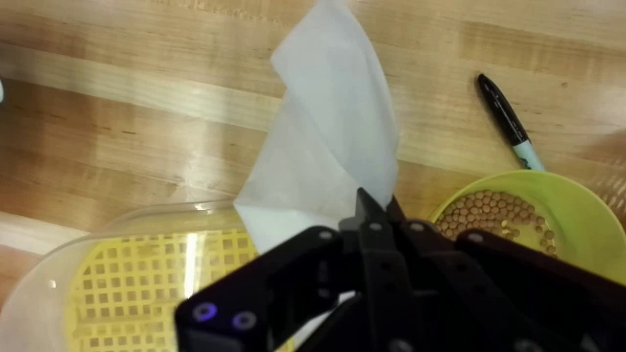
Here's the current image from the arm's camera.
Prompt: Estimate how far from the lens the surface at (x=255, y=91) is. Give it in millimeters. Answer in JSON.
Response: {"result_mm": 266}

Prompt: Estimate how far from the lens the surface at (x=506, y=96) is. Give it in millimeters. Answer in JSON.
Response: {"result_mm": 252}

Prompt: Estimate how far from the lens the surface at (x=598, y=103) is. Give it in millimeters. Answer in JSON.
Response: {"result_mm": 248}

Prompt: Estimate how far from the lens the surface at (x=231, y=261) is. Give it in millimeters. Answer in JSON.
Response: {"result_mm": 263}

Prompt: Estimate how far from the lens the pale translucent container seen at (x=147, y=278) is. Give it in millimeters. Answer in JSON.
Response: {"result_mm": 263}

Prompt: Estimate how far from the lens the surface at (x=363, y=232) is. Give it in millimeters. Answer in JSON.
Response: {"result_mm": 119}

